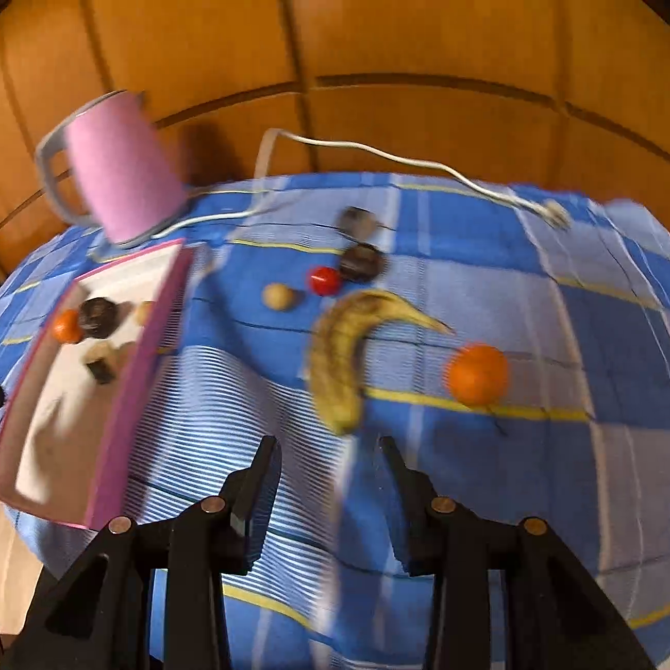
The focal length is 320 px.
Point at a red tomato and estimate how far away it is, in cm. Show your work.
Location: (323, 280)
Edge pixels: (308, 281), (340, 281)
Size in pixels = 340 - 308 = 32 px
Real size ≈ 2.7 cm
Depth = focal length · real size / size in pixels = 320 · 2.7 / 32 = 27.0 cm
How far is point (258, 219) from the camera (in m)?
0.364
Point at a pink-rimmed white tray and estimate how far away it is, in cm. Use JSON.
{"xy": [66, 431], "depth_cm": 20.6}
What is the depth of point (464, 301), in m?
0.246
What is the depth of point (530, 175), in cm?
35.8
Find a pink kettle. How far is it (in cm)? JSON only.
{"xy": [129, 184], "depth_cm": 32.5}
